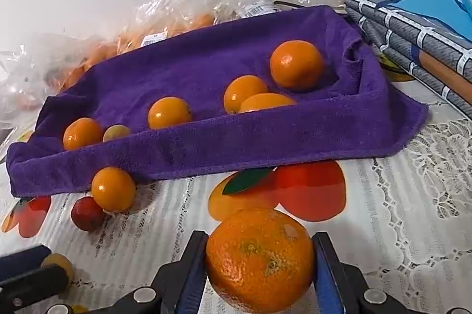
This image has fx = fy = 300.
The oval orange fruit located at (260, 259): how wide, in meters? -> Looks like 0.04 meters.
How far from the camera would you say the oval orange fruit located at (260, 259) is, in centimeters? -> About 10 centimeters from the camera.
